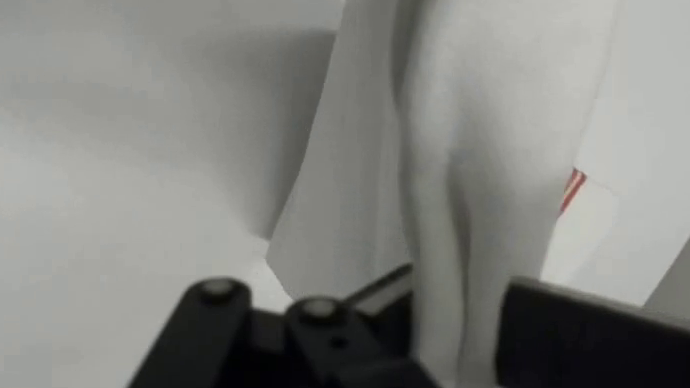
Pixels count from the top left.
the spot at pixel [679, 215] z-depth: 73.1 cm
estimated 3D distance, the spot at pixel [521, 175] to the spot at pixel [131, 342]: 34.5 cm
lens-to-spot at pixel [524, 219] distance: 14.6 cm
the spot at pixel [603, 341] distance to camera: 13.5 cm
